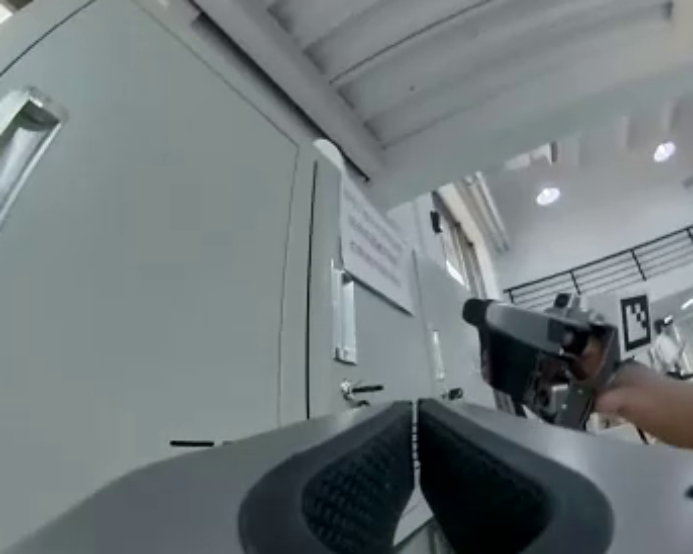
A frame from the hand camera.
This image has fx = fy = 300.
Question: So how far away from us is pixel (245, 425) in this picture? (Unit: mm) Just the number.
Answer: 210

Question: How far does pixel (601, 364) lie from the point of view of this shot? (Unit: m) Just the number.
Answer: 0.204

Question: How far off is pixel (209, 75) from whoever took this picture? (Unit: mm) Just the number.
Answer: 275

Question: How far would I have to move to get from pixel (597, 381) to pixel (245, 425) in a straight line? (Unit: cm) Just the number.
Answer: 29.3

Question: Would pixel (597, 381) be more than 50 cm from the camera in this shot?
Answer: No

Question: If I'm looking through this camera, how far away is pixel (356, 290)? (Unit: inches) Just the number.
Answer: 14.3

